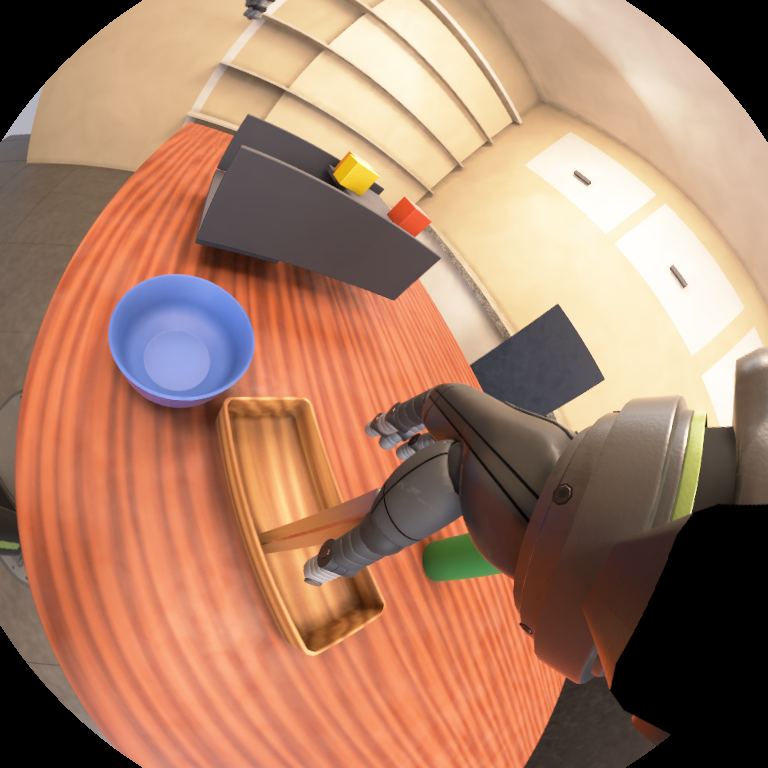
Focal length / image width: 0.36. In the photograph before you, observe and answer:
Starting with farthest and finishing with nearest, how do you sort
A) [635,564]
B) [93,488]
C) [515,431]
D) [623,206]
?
1. [623,206]
2. [93,488]
3. [515,431]
4. [635,564]

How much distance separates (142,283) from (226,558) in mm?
250

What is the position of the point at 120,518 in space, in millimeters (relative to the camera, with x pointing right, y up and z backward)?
(-199, -101, -119)

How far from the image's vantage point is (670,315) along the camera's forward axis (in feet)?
3.57

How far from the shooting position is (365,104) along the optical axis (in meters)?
1.37

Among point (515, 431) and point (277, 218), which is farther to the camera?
point (277, 218)

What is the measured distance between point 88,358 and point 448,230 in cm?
277.8

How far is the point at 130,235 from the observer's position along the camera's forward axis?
21.7 centimetres

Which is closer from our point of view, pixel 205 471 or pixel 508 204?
pixel 205 471

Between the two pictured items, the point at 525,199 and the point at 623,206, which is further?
the point at 525,199

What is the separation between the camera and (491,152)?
6.354 feet

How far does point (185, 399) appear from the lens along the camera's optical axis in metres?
0.16

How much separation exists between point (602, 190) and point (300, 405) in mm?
2659

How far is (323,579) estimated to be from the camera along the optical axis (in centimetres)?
9.7

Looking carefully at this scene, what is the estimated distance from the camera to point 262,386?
28.1 centimetres

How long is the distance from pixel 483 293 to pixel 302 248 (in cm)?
171.6

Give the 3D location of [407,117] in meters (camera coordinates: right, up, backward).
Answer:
(0.204, 2.311, -1.561)

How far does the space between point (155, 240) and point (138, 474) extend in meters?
0.31

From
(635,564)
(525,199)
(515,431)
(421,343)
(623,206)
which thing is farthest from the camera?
(525,199)

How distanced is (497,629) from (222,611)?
425 millimetres

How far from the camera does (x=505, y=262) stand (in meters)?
1.96

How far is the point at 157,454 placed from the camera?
0.17m

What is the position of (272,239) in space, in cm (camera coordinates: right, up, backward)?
(-13.5, 17.5, -28.1)
